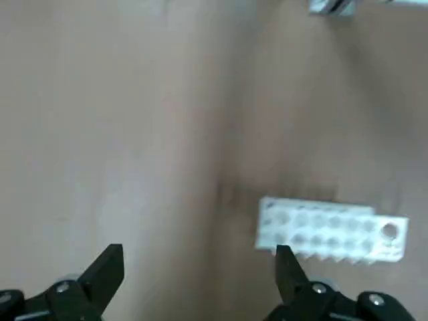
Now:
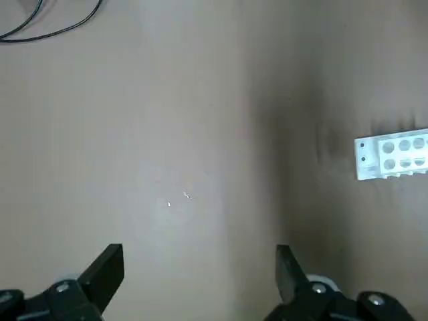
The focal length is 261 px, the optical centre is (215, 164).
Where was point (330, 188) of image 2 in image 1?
[223, 248]
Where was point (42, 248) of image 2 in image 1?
out of view
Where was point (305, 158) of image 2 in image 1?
[201, 204]
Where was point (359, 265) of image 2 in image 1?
out of view
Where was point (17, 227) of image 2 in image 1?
out of view
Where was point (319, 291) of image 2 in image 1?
on the gripper
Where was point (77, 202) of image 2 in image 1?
out of view
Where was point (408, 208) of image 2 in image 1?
hidden
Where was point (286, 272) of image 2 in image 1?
on the gripper
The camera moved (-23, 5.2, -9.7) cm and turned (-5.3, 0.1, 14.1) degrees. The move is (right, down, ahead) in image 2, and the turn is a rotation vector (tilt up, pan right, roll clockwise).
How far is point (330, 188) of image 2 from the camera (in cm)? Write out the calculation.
In image 1: (223, 248)
Lens distortion: small
Corrected for the turn = (223, 248) rotated by (5.3, -0.1, -14.1) degrees = (239, 218)
Disparity in x = 239 - 330 = -91 px
Pixels from centre = 239 - 215 = 24 px
Depth = (focal length * move right - pixels from centre * move ahead) / disparity = (261 * (-23) - 24 * (-9.7)) / (-91) = (-6003 - (-232.8)) / (-91) = -5770.2 / (-91) = 63.4 cm
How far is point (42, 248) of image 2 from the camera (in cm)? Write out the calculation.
In image 1: out of view, so can't triangulate
Estimated depth: about 64.9 cm
